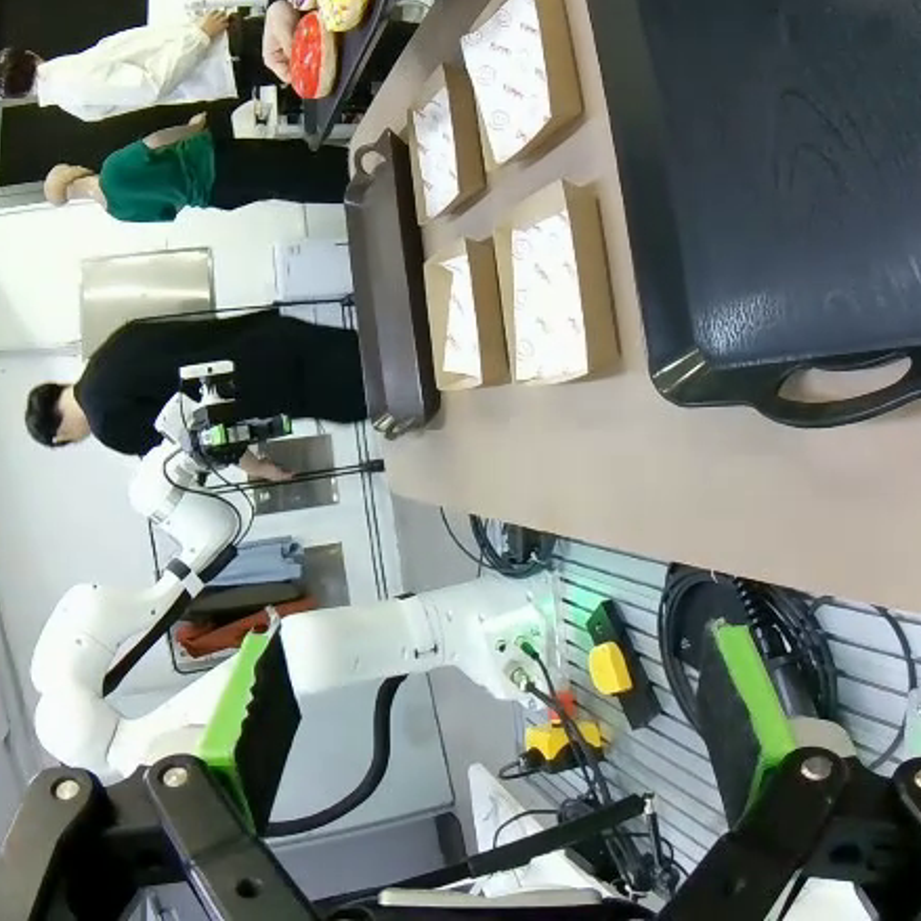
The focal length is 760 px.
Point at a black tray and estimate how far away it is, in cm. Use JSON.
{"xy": [380, 196], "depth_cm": 100.5}
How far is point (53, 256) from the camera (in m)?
3.58
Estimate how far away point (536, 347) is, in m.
0.62
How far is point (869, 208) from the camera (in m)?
0.31
